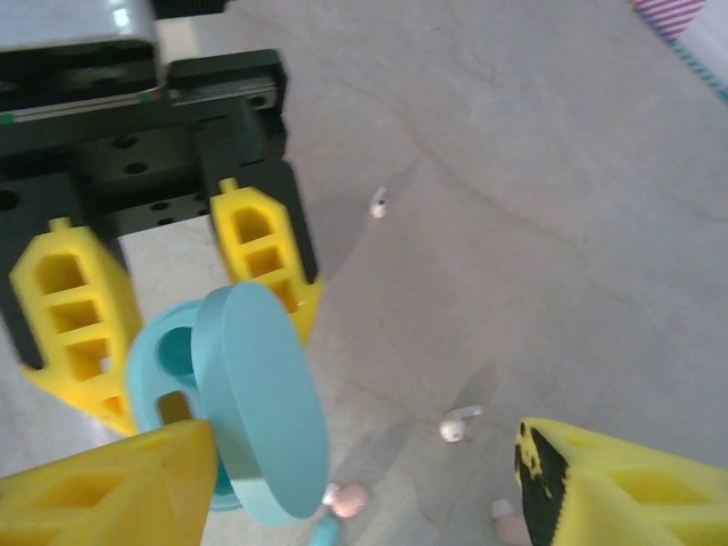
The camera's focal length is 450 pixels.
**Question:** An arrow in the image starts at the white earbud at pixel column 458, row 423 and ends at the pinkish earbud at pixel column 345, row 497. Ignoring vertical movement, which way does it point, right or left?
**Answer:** Left.

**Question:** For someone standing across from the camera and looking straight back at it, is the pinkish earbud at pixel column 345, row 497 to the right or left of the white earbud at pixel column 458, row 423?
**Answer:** Right.

